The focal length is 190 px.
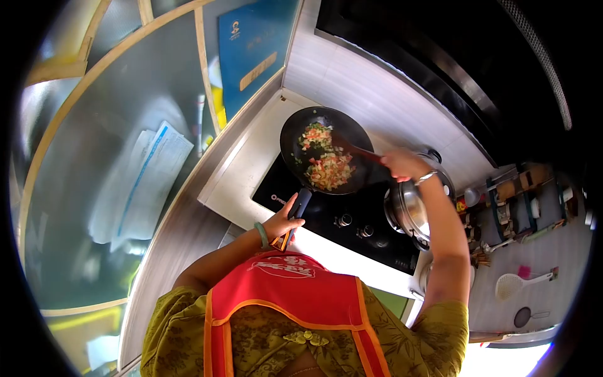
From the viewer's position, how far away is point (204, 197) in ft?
1.969

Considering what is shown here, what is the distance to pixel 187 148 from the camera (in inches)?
15.32

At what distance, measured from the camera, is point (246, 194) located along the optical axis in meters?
0.657

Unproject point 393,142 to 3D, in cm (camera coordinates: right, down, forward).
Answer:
(43.3, -18.2, 86.0)

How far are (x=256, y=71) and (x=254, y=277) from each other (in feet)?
1.795

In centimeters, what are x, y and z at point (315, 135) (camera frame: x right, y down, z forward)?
(4.1, -16.6, 70.9)

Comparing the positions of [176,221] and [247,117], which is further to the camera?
[247,117]

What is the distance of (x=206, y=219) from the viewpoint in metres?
0.739

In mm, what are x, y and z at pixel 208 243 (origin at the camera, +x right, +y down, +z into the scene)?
(-497, 327, 872)

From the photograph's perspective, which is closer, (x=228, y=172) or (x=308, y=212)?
(x=228, y=172)

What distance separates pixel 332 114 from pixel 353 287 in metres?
0.622

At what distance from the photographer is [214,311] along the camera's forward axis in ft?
0.541

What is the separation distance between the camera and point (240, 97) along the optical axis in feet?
2.171

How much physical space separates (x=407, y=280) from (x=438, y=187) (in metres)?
0.612

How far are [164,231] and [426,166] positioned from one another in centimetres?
65.6

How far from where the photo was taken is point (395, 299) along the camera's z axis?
874 millimetres

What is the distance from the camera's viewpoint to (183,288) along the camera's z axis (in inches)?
8.97

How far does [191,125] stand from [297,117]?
359 millimetres

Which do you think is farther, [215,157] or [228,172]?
[228,172]

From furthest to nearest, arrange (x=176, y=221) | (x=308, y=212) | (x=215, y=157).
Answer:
1. (x=308, y=212)
2. (x=215, y=157)
3. (x=176, y=221)

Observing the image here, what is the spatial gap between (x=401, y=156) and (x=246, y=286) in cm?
38.8

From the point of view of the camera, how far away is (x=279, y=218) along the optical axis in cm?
45.2

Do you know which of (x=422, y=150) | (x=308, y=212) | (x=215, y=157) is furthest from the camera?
(x=308, y=212)
